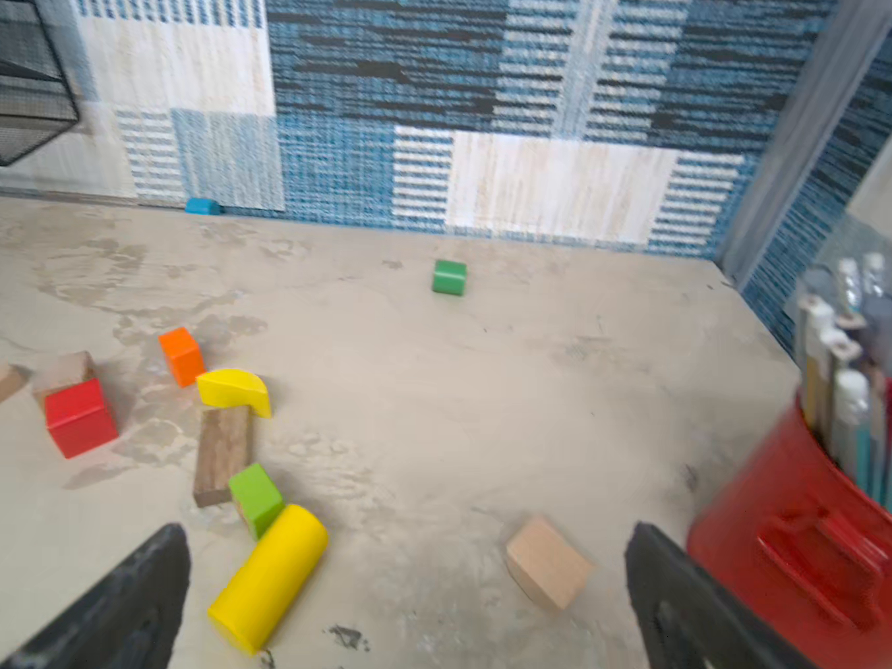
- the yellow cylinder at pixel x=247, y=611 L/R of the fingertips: Left
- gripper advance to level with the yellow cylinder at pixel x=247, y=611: 5.9 cm
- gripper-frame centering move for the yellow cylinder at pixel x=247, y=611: Left: 7.5 cm and down: 11.8 cm
